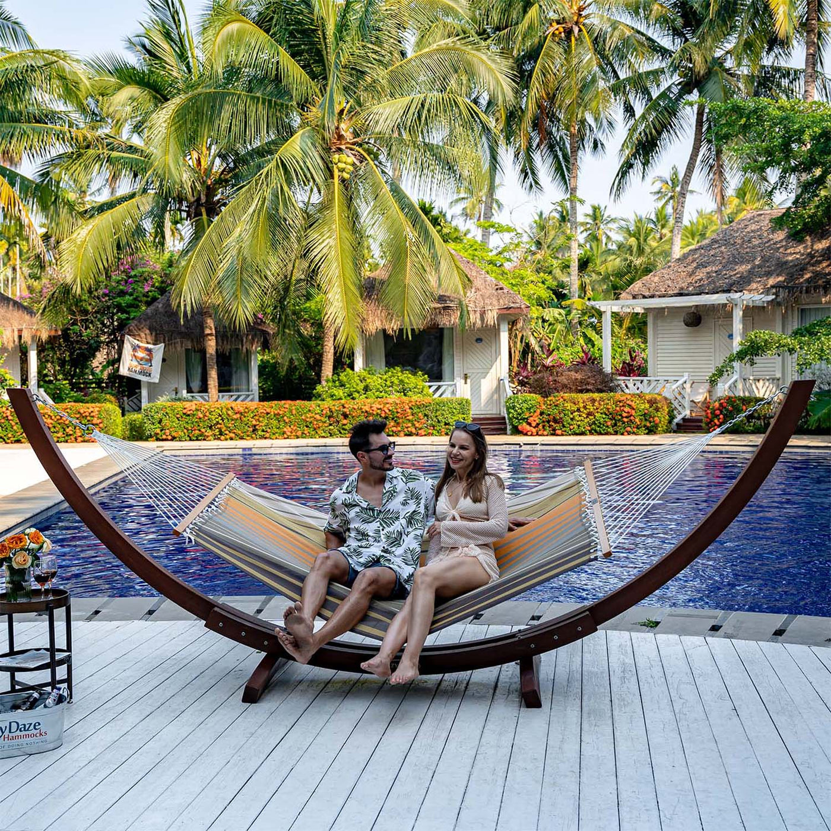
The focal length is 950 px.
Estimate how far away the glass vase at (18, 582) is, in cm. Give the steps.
Edge pixels: (11, 564), (11, 601)
Real span ≈ 14.7 cm
Span in pixels = 601 − 564 = 37 px
Depth = focal length × real span / span in pixels = 950 × 14.7 / 37 = 377.4 cm
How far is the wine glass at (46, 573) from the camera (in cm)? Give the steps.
Edge pixels: (43, 555), (43, 593)
Real span ≈ 15.6 cm
Span in pixels = 593 − 555 = 38 px
Depth = focal length × real span / span in pixels = 950 × 15.6 / 38 = 390.0 cm
